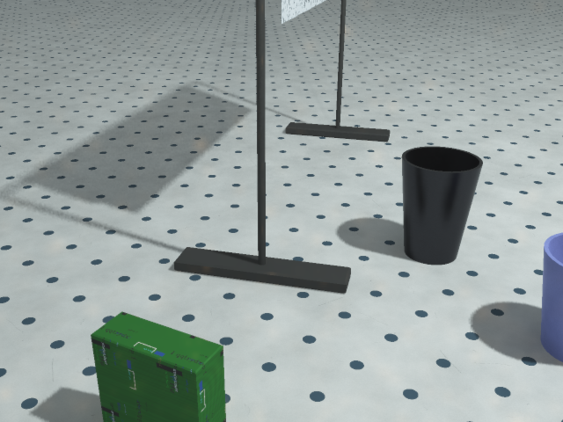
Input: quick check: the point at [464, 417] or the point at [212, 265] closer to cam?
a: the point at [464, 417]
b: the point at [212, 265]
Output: a
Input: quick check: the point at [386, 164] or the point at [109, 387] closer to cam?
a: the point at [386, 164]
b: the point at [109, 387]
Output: b
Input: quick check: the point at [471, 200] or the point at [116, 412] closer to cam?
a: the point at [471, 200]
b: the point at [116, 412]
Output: b
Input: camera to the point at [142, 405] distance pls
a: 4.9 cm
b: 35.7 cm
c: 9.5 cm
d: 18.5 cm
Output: b
